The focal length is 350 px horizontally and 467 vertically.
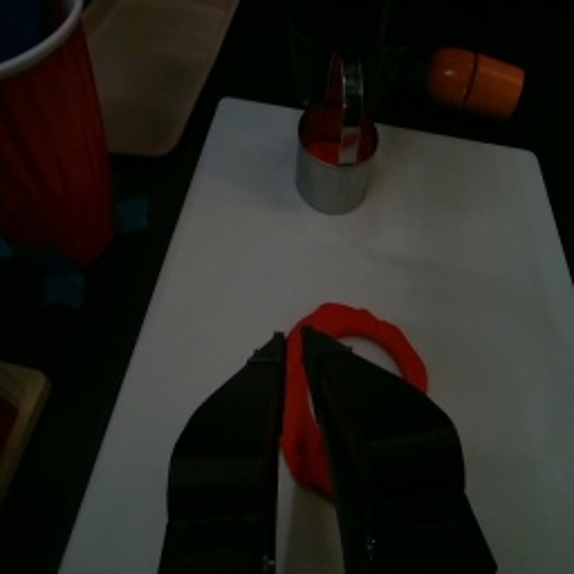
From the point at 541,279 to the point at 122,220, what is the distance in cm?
28.9

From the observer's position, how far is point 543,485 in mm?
175

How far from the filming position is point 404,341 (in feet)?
0.665

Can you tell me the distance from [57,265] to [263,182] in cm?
14.4

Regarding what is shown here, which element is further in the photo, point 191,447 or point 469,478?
point 469,478

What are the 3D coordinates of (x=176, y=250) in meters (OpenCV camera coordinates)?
(-0.075, -0.021, 0.232)

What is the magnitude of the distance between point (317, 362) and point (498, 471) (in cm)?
12.6

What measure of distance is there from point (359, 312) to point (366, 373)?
0.374ft

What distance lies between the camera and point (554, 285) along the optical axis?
231mm

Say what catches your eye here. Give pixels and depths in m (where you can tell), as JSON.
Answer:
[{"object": "metal cutter", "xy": [337, 146]}, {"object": "orange toy", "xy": [478, 75], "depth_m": 0.281}, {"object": "white cutting board", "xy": [471, 339], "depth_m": 0.211}]

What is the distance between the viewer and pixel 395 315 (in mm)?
219

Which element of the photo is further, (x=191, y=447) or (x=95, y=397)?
(x=95, y=397)

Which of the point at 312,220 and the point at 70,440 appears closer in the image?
the point at 70,440

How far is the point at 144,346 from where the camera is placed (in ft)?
0.658

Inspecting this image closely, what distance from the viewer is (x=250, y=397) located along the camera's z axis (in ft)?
0.301

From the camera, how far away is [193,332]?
0.677 ft

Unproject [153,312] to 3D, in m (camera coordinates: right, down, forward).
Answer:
(-0.082, 0.009, 0.211)

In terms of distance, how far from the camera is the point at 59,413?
0.184m
